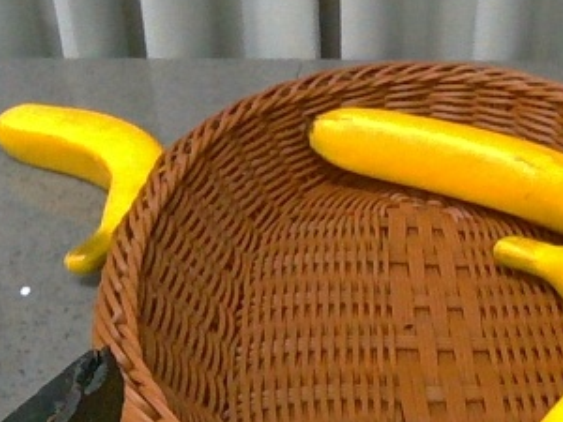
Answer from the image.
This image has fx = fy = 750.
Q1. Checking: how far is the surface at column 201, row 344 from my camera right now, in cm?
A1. 30.5 centimeters

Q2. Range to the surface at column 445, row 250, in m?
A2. 0.374 meters

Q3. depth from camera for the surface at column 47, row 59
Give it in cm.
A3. 67.7 centimeters

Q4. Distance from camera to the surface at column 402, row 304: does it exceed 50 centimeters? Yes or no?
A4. No

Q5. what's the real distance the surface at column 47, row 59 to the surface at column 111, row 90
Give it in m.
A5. 0.104 meters

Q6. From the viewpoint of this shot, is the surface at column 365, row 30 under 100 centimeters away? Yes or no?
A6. Yes

